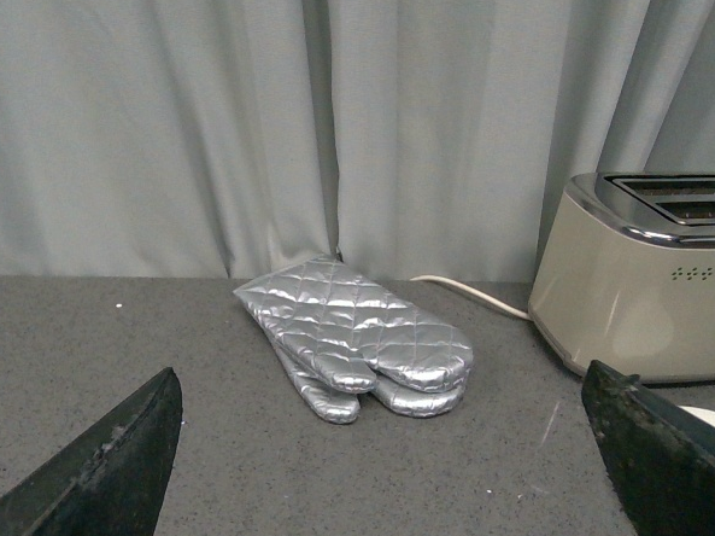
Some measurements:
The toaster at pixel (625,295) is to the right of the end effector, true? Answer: yes
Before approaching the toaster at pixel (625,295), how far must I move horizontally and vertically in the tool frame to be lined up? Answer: right by 10.3 in and down by 6.2 in
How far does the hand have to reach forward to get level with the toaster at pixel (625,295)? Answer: 11.8 in
